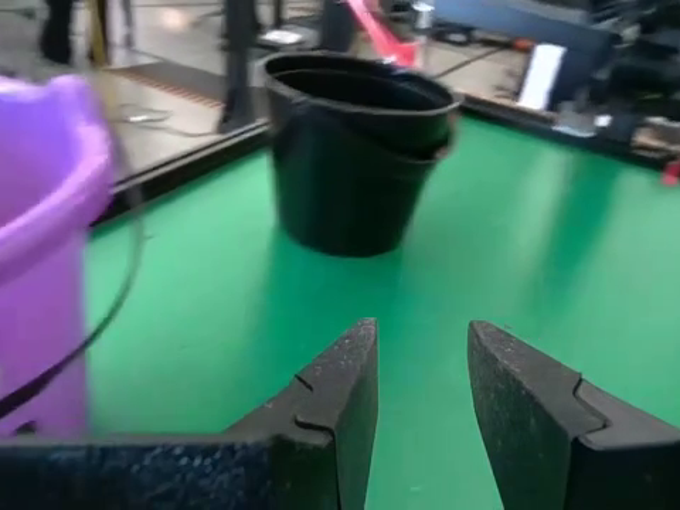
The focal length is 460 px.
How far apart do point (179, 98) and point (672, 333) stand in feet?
10.876

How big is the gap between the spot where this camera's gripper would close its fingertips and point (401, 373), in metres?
0.158

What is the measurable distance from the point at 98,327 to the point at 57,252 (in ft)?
0.439

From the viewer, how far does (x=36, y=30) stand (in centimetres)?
355.3

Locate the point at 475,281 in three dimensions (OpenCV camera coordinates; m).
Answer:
(0.102, 0.020, 0.338)

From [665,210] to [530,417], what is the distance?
0.541m

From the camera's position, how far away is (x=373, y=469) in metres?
0.209

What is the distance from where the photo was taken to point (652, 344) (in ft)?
0.969

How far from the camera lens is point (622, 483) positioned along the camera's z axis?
0.152 feet

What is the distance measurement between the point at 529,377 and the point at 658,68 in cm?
64.7

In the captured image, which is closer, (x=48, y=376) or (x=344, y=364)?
(x=344, y=364)

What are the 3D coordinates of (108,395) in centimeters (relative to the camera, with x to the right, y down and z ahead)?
(-11.1, 6.8, 23.1)

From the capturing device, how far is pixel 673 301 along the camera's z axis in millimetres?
340

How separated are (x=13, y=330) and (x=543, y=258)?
1.172 ft

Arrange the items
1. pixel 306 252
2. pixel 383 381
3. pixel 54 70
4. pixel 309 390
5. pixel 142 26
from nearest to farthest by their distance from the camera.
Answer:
pixel 309 390 < pixel 383 381 < pixel 306 252 < pixel 54 70 < pixel 142 26

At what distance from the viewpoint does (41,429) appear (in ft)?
0.494

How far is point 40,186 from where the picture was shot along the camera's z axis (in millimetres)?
181

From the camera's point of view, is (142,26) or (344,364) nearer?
(344,364)

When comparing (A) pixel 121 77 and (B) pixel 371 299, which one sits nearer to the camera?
(B) pixel 371 299

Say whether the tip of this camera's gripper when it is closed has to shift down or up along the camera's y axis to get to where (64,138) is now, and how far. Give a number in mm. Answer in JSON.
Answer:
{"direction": "up", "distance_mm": 59}

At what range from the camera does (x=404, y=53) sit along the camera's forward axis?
1.892 ft

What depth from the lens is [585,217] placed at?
0.446m

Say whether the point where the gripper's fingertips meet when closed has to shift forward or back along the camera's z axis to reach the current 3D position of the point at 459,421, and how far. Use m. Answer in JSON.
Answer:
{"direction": "forward", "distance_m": 0.125}

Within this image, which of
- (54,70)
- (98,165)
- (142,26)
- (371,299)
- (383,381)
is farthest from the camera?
(142,26)

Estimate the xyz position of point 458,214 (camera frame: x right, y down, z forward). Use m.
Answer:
(0.111, -0.038, 0.423)

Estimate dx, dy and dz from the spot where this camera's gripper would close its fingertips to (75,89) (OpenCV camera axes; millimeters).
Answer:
(-107, -74, 51)

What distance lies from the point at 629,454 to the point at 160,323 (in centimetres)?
26.5
